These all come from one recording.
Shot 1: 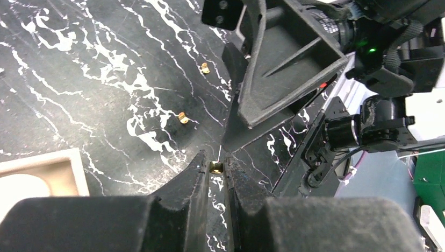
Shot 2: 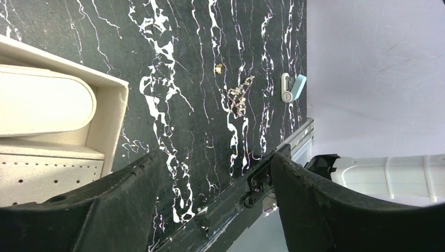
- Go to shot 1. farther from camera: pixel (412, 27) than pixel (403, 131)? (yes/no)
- No
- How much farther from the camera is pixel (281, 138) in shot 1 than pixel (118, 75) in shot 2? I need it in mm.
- 159 mm
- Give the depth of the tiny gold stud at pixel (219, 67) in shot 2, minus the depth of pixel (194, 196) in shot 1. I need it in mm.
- 279 mm
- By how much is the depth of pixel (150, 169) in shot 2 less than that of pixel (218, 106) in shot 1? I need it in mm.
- 211 mm
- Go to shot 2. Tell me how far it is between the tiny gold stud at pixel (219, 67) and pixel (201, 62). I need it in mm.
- 39 mm
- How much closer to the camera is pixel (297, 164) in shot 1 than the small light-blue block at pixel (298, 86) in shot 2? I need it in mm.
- 117 mm
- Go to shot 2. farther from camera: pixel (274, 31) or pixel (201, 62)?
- Pixel (274, 31)
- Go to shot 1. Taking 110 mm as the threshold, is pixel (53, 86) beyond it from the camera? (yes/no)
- Yes
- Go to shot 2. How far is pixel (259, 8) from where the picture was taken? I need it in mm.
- 433 mm
